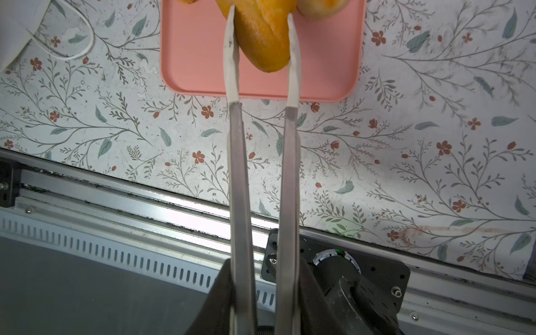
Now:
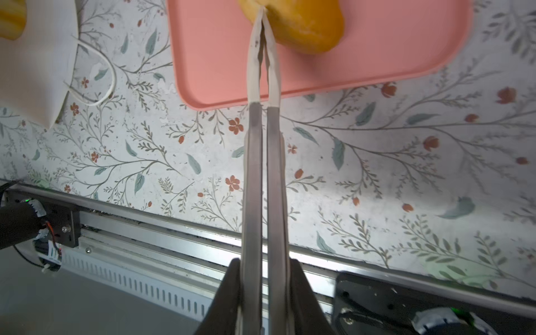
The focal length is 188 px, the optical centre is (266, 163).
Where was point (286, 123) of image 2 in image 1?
[247, 116]
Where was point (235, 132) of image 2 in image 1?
[206, 117]
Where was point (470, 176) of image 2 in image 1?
[353, 168]
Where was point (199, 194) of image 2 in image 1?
[167, 164]
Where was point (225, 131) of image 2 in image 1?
[198, 114]
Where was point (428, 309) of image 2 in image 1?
[323, 250]
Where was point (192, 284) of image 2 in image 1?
[148, 243]
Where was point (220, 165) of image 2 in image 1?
[189, 141]
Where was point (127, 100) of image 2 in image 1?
[104, 69]
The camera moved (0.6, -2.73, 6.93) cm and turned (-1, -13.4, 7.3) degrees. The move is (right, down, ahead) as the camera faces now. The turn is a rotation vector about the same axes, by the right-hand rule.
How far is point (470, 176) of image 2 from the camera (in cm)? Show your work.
In image 1: (353, 168)
Lens distortion: small
With the camera's turn undone = (353, 168) rotated by (1, 13.4, -7.3) degrees = (414, 149)
Parallax in x = 414 − 470 = -56 px
Pixels from centre = 414 − 266 = 148 px
Depth = (focal length × move right − pixels from centre × move ahead) ÷ parallax = (188 × 0.6 − 148 × 6.93) ÷ (-56) = (112.8 − 1025.64) ÷ (-56) = -912.84 ÷ (-56) = 16.3 cm
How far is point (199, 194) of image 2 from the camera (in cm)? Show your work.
In image 1: (167, 164)
Lens distortion: small
With the camera's turn undone = (167, 164) rotated by (1, 13.4, -7.3) degrees = (218, 170)
Parallax in y = 170 − 194 = -24 px
Pixels from centre = 170 − 163 = 7 px
Depth = (focal length × move down − pixels from centre × move ahead) ÷ parallax = (188 × (-2.73) − 7 × 6.93) ÷ (-24) = (-513.24 − 48.51) ÷ (-24) = -561.75 ÷ (-24) = 23.4 cm
